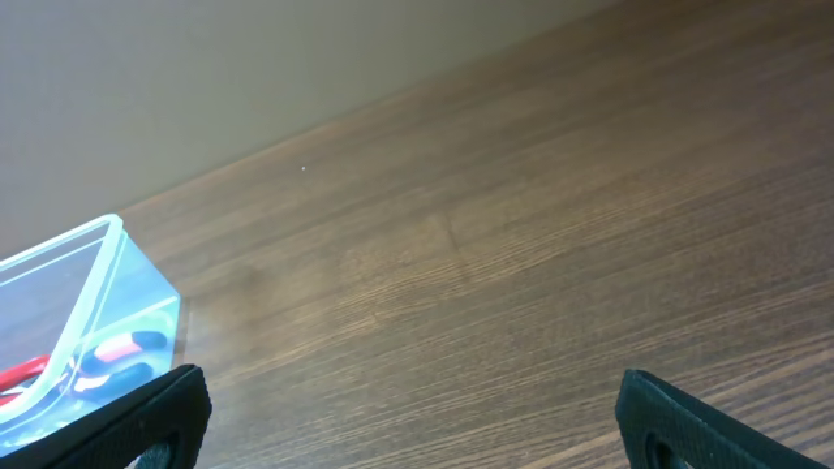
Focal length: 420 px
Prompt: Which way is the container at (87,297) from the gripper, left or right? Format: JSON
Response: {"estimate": "left"}

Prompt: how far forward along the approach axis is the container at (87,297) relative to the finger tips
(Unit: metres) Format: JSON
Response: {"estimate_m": 0.154}

